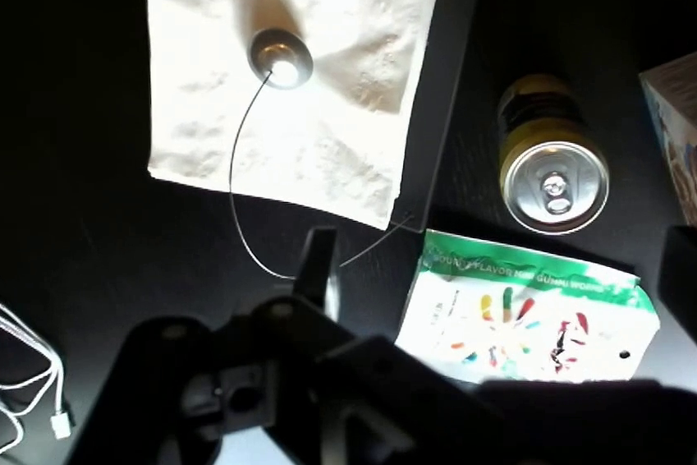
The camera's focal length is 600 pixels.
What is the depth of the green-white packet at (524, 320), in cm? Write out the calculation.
True span ≈ 21.1 cm
Opposite edges: (409, 296), (647, 346)
Apparent span = √((647 - 409)² + (346 - 296)²) = 243 px
Depth = focal length × true span / apparent span = 600 × 21.1 / 243 = 52.1 cm
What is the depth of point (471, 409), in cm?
8.2
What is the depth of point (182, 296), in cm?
57.0
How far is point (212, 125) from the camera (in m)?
0.389
